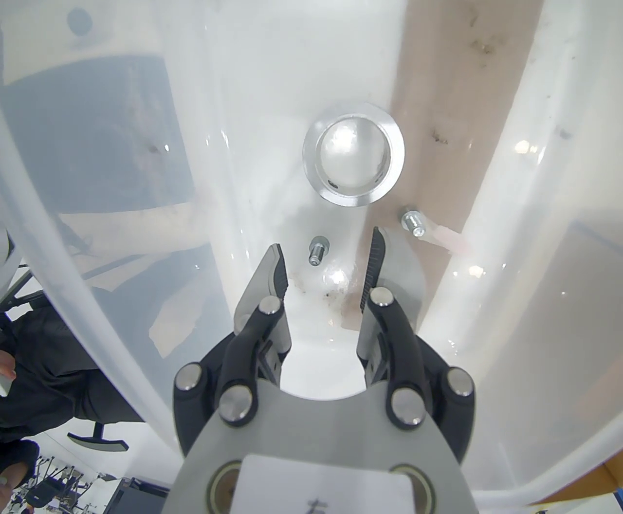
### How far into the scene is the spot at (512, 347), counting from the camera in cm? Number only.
18.5

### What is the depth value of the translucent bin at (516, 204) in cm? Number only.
13.4

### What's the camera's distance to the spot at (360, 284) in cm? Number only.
17.1

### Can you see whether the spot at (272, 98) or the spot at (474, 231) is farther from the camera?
spot at (474, 231)

